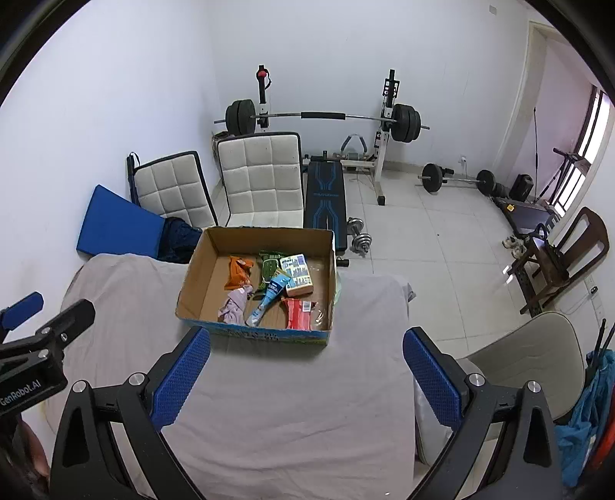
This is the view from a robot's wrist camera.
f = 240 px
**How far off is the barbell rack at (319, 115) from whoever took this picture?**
155.0 centimeters.

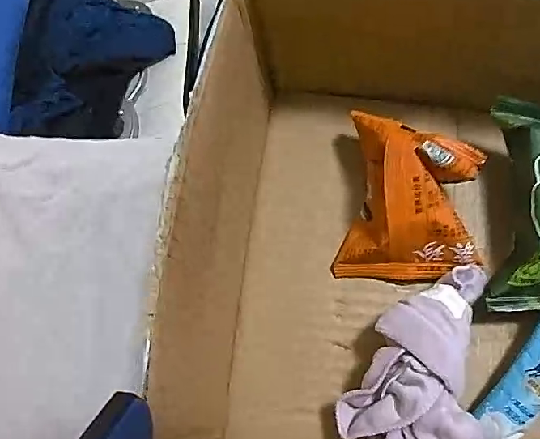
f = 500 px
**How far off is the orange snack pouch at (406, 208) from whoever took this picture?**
24.3 centimeters.

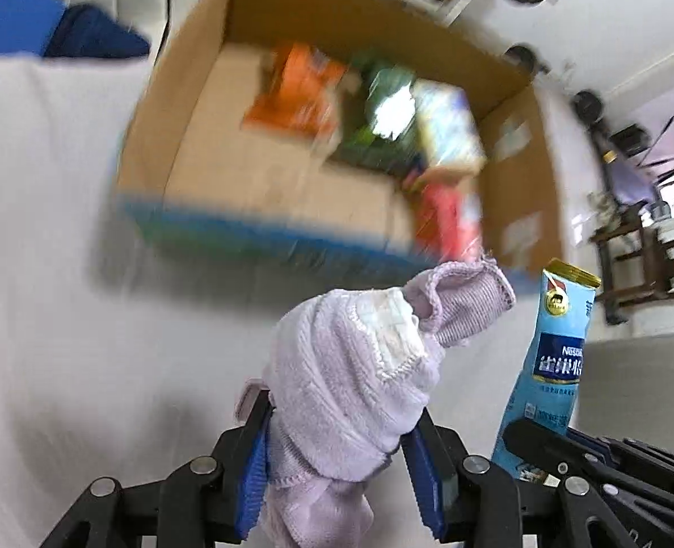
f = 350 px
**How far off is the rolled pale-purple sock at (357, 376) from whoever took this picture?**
8.9 centimeters.

